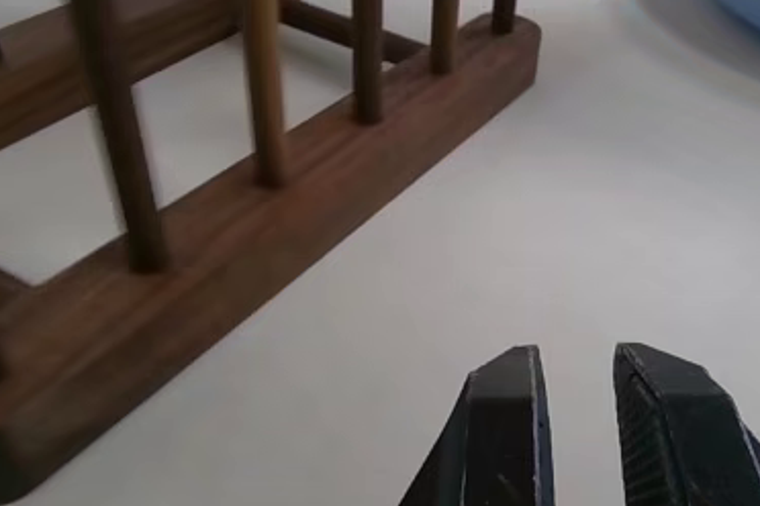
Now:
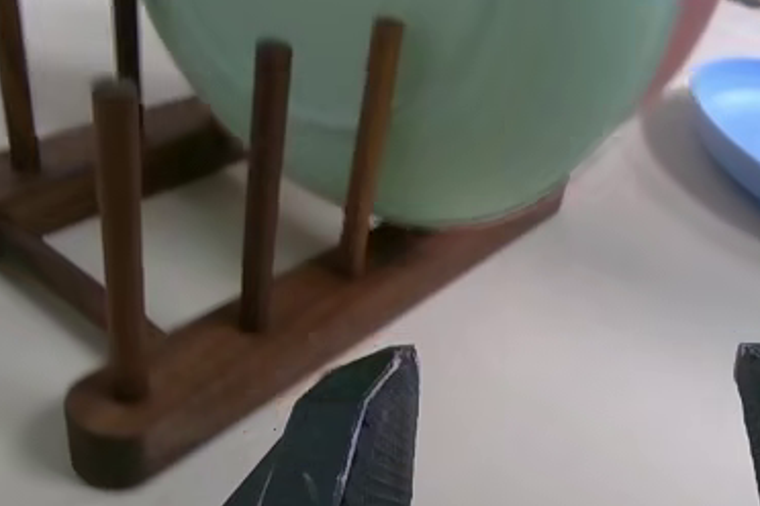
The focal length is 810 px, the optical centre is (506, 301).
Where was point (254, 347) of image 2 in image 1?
[153, 291]
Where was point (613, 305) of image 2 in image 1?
[618, 181]
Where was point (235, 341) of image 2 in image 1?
[129, 287]
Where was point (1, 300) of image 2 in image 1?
out of view
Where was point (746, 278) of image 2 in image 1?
out of view
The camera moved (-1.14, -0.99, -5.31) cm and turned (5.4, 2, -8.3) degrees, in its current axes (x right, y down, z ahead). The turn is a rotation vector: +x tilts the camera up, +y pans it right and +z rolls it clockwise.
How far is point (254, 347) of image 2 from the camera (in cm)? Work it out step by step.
Match in image 1: (153, 291)
Lens distortion: small
Without the rotation = (153, 291) rotated by (-5.4, -2, 8.3) degrees = (118, 314)
Parallax in x = 118 − 254 = -136 px
Pixels from centre = 118 − 506 = -388 px
Depth = (focal length × move right − pixels from centre × move ahead) / parallax = (810 × (-1.14) − (-388) × (-5.31)) / (-136) = (-923.4 − 2060.28) / (-136) = -2983.68 / (-136) = 21.9 cm
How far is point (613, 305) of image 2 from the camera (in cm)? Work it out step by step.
Match in image 1: (618, 181)
Lens distortion: small
Without the rotation = (618, 181) rotated by (-5.4, -2, 8.3) degrees = (599, 273)
Parallax in y = 273 − 305 = -32 px
Pixels from centre = 273 − 301 = -28 px
Depth = (focal length × move down − pixels from centre × move ahead) / parallax = (810 × (-0.99) − (-28) × (-5.31)) / (-32) = (-801.9 − 148.68) / (-32) = -950.58 / (-32) = 29.7 cm
